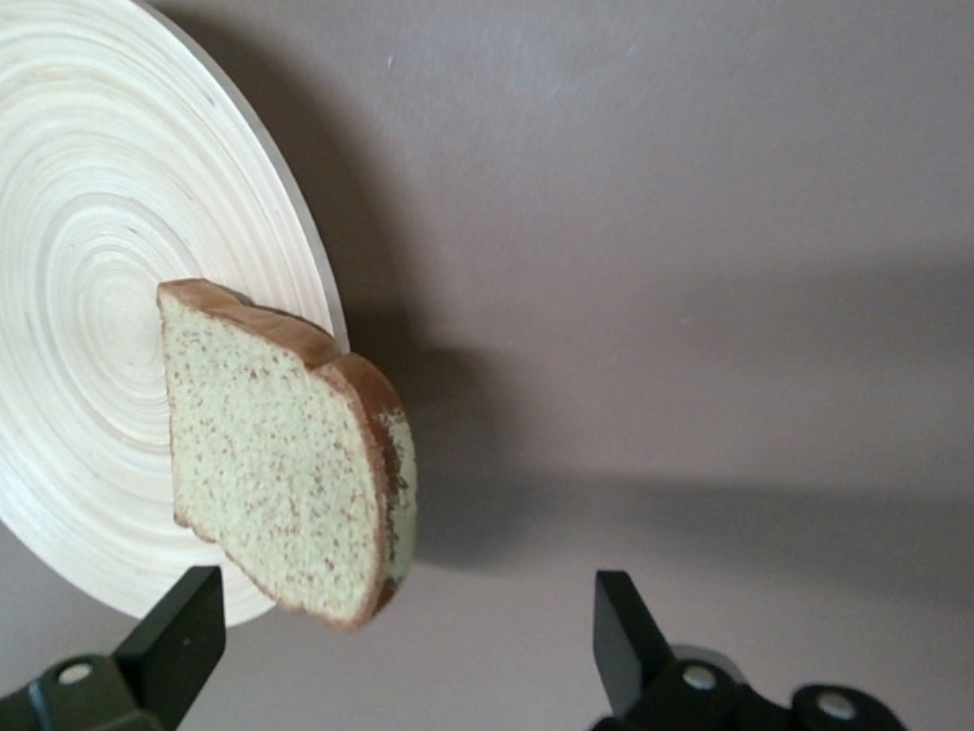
how far to strafe and how far to raise or lower to aim at the bread
(Unit: centimetres) Use signs: + is right and down. -4.4, -1.8
Give the end-effector-frame move to the plate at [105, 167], all three parts. (Unit: centimetres) Use signs: + is right and down and forward. -14.6, -12.9, 13.5
Going 10 cm along the direction the fingers point: short of the bread still? no
